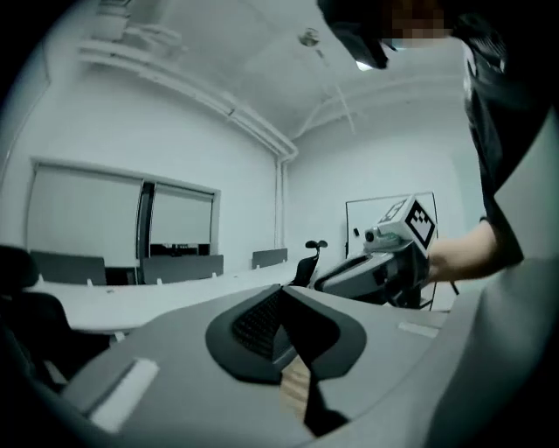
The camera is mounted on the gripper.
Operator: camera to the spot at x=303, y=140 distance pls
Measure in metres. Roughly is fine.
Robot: 2.6
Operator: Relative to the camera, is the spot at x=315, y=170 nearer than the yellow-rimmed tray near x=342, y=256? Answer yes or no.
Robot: Not in the image
